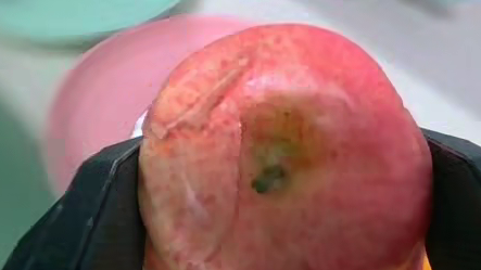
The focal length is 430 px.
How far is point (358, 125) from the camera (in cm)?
7.7
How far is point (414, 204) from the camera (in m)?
0.077
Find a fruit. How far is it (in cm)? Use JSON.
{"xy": [286, 159], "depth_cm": 7.6}
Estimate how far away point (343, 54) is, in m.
0.084
